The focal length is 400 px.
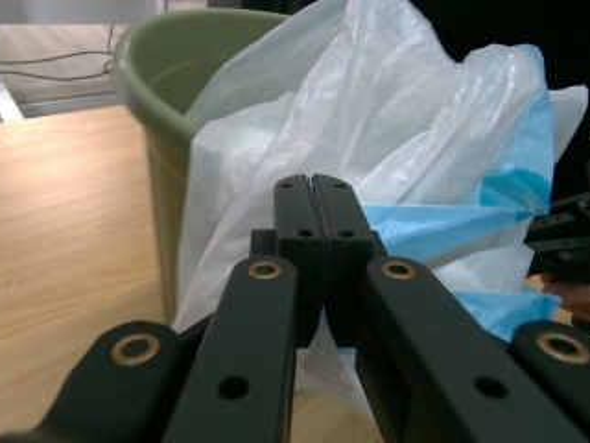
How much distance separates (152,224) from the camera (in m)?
0.377

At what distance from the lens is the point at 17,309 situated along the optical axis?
28.2 centimetres

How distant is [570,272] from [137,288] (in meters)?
0.311

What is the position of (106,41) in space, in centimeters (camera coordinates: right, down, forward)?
(-108.6, -103.2, 225.3)

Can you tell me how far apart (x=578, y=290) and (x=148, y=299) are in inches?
12.14

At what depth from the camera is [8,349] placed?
10.23 inches

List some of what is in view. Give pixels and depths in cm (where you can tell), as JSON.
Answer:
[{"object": "bag", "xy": [412, 137]}, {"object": "green waste bin", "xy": [161, 65], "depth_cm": 23.4}]

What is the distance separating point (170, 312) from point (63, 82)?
195.0cm

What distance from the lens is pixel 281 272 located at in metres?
0.072

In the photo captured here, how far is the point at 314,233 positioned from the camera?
0.279ft

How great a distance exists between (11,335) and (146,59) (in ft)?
0.682

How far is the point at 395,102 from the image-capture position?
0.510 ft

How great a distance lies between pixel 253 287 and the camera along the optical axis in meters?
0.069

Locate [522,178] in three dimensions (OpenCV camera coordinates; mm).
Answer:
(95, -18, 169)

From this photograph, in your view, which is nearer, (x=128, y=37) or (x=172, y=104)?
(x=128, y=37)

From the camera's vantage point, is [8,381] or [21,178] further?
[21,178]

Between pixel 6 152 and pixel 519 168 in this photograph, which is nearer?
pixel 519 168

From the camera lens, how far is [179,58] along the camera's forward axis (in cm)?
25.1
